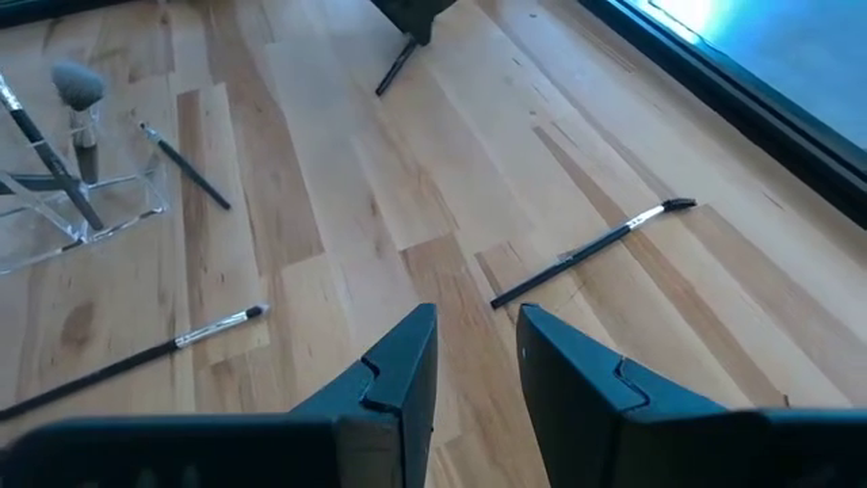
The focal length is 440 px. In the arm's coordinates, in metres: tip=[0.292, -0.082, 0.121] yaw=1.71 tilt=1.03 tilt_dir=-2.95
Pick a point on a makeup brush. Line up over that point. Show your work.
Makeup brush: pixel (79, 83)
Where the gripper would land: (489, 450)
Gap right in the image ≈ -0.199 m
Gap up in the image ≈ 0.149 m
Image right, in the arm's axes = (cos(yaw), sin(yaw)) = (cos(1.71), sin(1.71)) = (-0.139, 0.990)
Image up, in the arm's axes = (-sin(yaw), cos(yaw)) = (-0.990, -0.139)
Move = gap right × image right + gap up × image up = -0.199 × (-0.139, 0.990) + 0.149 × (-0.990, -0.139) = (-0.120, -0.218) m
New position = tip + move = (0.292, -0.082) + (-0.120, -0.218) = (0.172, -0.300) m
Length of the move = √((-0.120)² + (-0.218)²) = 0.249 m
Lined up to begin with (within 0.02 m)? 0.249 ≥ 0.02, so no
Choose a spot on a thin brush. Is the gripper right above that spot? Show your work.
Thin brush: pixel (236, 319)
Where the gripper would land: (489, 450)
Gap right in the image ≈ -0.145 m
Gap up in the image ≈ 0.074 m
Image right, in the arm's axes = (cos(yaw), sin(yaw)) = (cos(1.71), sin(1.71)) = (-0.139, 0.990)
Image up, in the arm's axes = (-sin(yaw), cos(yaw)) = (-0.990, -0.139)
Move = gap right × image right + gap up × image up = -0.145 × (-0.139, 0.990) + 0.074 × (-0.990, -0.139) = (-0.053, -0.154) m
New position = tip + move = (0.292, -0.082) + (-0.053, -0.154) = (0.239, -0.236) m
Length of the move = √((-0.053)² + (-0.154)²) = 0.163 m
Lined up (within 0.02 m)? 0.163 ≥ 0.02, so no
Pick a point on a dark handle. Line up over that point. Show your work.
Dark handle: pixel (621, 231)
Where the gripper would land: (489, 450)
Gap right in the image ≈ 0.093 m
Gap up in the image ≈ 0.129 m
Image right, in the arm's axes = (cos(yaw), sin(yaw)) = (cos(1.71), sin(1.71)) = (-0.139, 0.990)
Image up, in the arm's axes = (-sin(yaw), cos(yaw)) = (-0.990, -0.139)
Move = gap right × image right + gap up × image up = 0.093 × (-0.139, 0.990) + 0.129 × (-0.990, -0.139) = (-0.141, 0.074) m
New position = tip + move = (0.292, -0.082) + (-0.141, 0.074) = (0.151, -0.008) m
Length of the move = √((-0.141)² + 0.074²) = 0.159 m
Lined up to begin with (within 0.02 m)? 0.159 ≥ 0.02, so no
